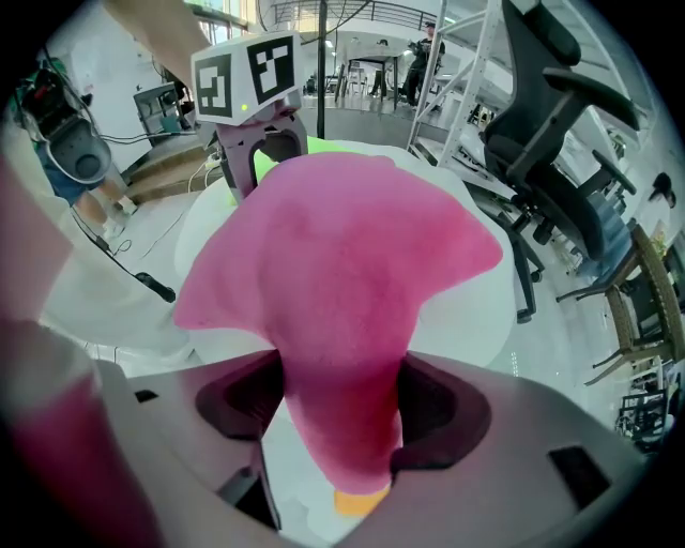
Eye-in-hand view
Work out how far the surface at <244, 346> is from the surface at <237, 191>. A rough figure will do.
9 inches
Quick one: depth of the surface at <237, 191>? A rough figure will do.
6 inches
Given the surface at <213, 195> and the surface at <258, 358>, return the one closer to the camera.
the surface at <258, 358>
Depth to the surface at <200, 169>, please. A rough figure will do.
29 inches
